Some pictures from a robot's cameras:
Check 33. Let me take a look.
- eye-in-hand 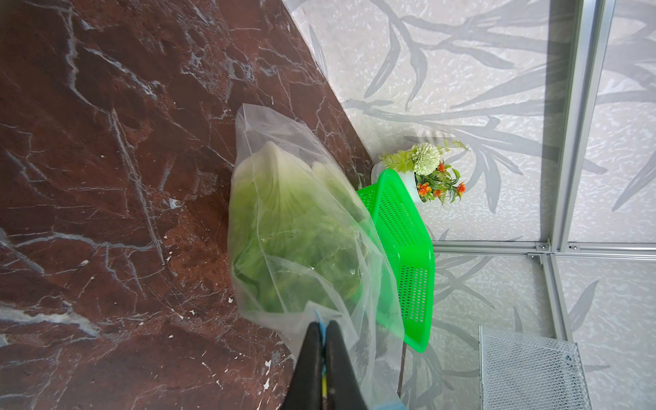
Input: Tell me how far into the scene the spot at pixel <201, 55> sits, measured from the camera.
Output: 273 millimetres.
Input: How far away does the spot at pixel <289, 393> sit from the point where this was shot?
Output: 63 millimetres.
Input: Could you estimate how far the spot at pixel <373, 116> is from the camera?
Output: 549 millimetres.
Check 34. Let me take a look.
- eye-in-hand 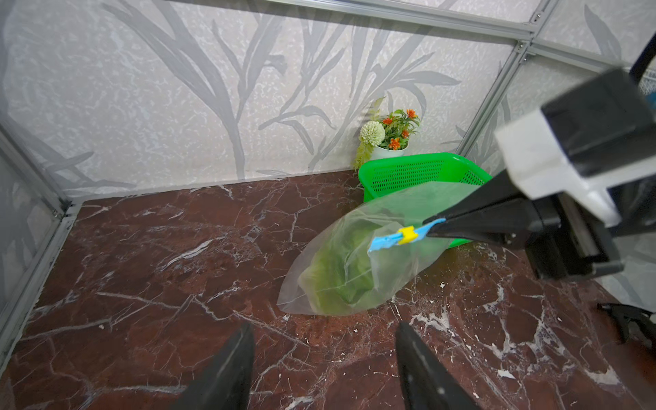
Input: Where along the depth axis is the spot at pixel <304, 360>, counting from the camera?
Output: 361 millimetres.
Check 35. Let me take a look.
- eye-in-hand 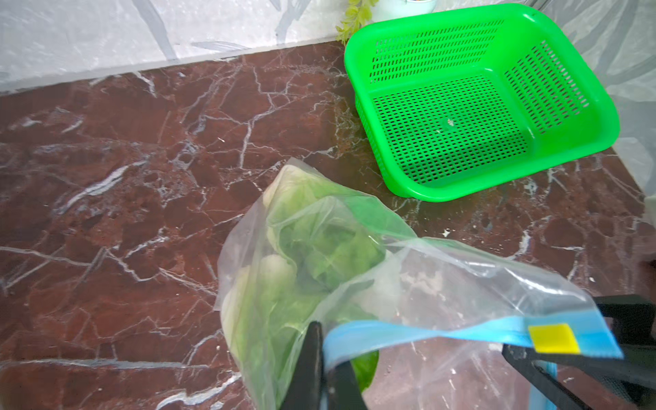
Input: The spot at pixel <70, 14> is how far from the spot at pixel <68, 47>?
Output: 58 millimetres.
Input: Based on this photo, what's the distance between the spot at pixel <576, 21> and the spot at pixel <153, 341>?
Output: 948 millimetres.
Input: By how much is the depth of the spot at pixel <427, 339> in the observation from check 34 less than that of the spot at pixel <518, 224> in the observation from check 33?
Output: 268 millimetres.
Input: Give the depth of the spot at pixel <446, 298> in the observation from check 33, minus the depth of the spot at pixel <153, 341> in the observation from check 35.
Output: 483 millimetres.
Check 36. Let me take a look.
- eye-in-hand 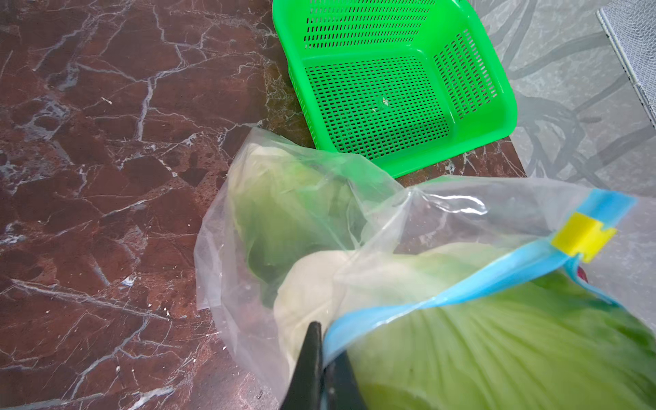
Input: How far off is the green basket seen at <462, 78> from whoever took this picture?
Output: 440 millimetres.
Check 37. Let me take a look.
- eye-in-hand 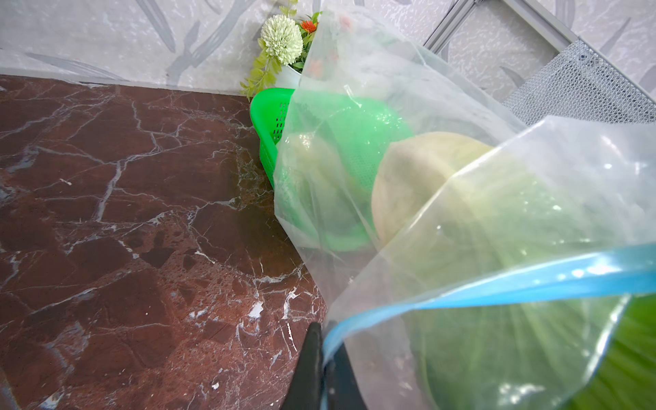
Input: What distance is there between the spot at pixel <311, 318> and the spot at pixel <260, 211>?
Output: 166 millimetres.
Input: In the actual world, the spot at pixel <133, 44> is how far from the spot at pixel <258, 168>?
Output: 249 millimetres.
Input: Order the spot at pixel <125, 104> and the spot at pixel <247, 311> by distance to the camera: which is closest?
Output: The spot at pixel <247, 311>.
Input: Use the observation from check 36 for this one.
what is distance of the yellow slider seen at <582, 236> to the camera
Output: 80 millimetres.
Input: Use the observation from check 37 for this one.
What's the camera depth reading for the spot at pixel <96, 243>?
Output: 250 millimetres.
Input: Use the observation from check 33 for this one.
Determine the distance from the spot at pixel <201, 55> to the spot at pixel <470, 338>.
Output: 884 millimetres.
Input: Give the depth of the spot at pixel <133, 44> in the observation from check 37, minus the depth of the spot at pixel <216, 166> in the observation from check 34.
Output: -256 millimetres.
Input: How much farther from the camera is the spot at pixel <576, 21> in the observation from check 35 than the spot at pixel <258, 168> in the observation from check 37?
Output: 97 millimetres.
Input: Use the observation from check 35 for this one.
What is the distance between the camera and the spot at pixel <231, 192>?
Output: 348 millimetres.
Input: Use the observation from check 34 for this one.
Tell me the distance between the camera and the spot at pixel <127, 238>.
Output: 459 millimetres.
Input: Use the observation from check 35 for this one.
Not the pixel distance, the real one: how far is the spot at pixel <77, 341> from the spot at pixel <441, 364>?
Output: 457 millimetres.
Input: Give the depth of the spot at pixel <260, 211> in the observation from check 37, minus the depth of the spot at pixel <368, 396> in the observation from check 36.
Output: 289 millimetres.
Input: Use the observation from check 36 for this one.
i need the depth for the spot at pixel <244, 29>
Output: 360 millimetres.
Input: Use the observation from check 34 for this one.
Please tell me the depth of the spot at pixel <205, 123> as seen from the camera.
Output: 530 millimetres.
